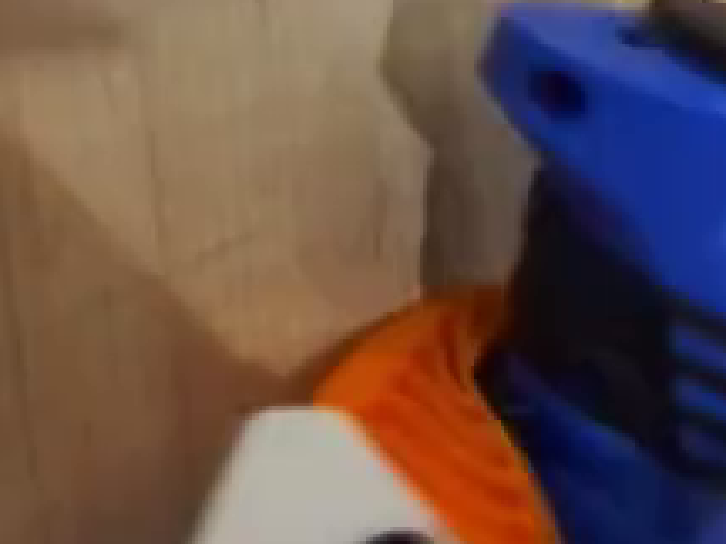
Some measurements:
Q1. How far into the scene is the bright-blue handle near (x=653, y=360), counting from the camera?
A1. approximately 6 in

Q2. How far into the scene is the spot at (x=573, y=421), counting from the camera?
A2. approximately 7 in

Q3. How far into the scene is the spot at (x=38, y=387), counting from the camera?
A3. approximately 7 in

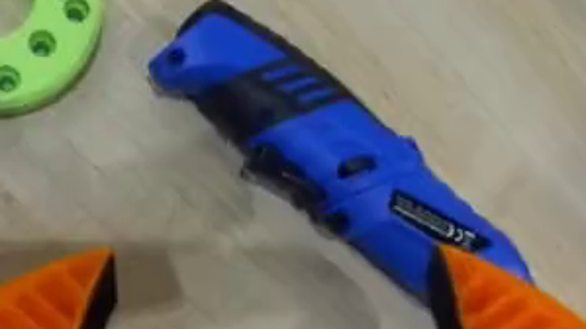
Q4. How far into the scene is the spot at (x=304, y=298), counting from the camera?
A4. approximately 13 in

Q5. How far into the scene is the spot at (x=122, y=128), counting from the camera?
A5. approximately 12 in

Q6. How far into the scene is the blue screwdriver near (x=332, y=179), counting from the camera?
A6. approximately 11 in

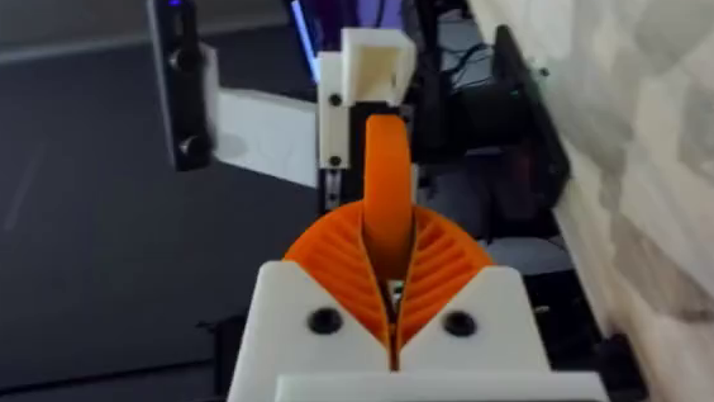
Q7. How far into the scene is the holder near (x=376, y=65), counting from the camera?
A7. approximately 10 in

Q8. How far into the scene is the spot at (x=162, y=389), counting from the camera?
A8. approximately 79 in

Q9. How far into the scene is the spot at (x=320, y=93), counting from the camera?
A9. approximately 11 in

